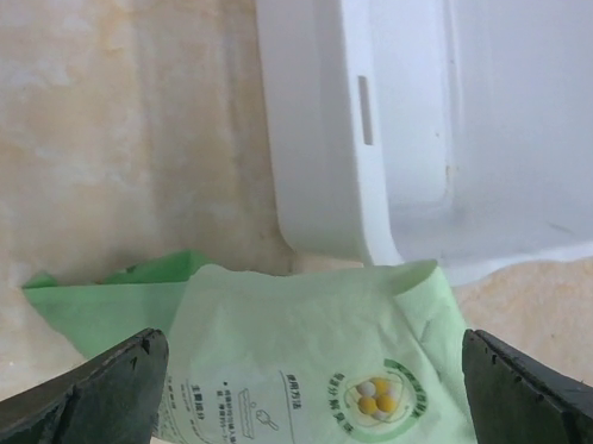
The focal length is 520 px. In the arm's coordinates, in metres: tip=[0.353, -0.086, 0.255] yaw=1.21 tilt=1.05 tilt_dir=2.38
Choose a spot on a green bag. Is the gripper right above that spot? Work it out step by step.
Green bag: at (313, 399)
Spot straight below the gripper: (138, 323)
Gap right in the image: about 0.055 m
Gap up in the image: about -0.034 m
Image right, in the arm's axes = (cos(yaw), sin(yaw)) = (cos(1.21), sin(1.21)) = (0.353, 0.936)
Image up, in the arm's axes = (-sin(yaw), cos(yaw)) = (-0.936, 0.353)
Move = gap right * image right + gap up * image up = 0.055 * (0.353, 0.936) + (-0.034) * (-0.936, 0.353) = (0.051, 0.039) m
New position = tip + move = (0.353, -0.086) + (0.051, 0.039) = (0.404, -0.047) m
Length of the move = sqrt(0.051^2 + 0.039^2) = 0.064 m
Lined up (within 0.02 m)? 0.064 >= 0.02, so no
